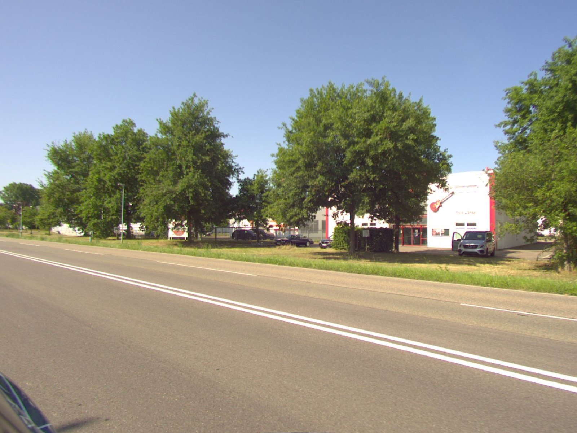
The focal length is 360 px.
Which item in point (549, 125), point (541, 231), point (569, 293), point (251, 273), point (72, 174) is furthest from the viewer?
point (72, 174)

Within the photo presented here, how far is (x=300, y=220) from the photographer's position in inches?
781

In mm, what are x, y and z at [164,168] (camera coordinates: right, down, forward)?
(-12531, -4735, 36919)

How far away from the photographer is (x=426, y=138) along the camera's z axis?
20457 mm

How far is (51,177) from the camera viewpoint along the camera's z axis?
180 feet

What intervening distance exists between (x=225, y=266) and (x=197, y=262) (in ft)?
9.23

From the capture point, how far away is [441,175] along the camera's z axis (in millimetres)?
19952

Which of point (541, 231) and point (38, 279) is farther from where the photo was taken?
point (541, 231)

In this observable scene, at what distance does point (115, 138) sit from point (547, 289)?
1884 inches

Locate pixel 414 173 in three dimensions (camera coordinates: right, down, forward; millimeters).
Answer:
(7785, -2571, 21976)

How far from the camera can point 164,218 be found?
116ft

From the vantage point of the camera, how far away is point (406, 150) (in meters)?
19.2

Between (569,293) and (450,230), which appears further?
(450,230)

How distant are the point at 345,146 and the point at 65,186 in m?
48.1

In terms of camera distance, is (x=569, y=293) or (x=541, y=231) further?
(x=541, y=231)

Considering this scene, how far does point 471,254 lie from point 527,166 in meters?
11.0

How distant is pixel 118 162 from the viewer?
43378mm

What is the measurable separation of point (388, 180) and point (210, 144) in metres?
21.6

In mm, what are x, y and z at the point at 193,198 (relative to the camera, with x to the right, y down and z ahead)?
(-8568, -1589, 32704)

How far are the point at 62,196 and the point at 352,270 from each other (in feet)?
171

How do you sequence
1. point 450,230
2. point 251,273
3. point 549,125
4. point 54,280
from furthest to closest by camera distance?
point 450,230
point 549,125
point 251,273
point 54,280

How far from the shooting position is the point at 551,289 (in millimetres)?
8518

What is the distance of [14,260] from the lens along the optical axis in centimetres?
1594
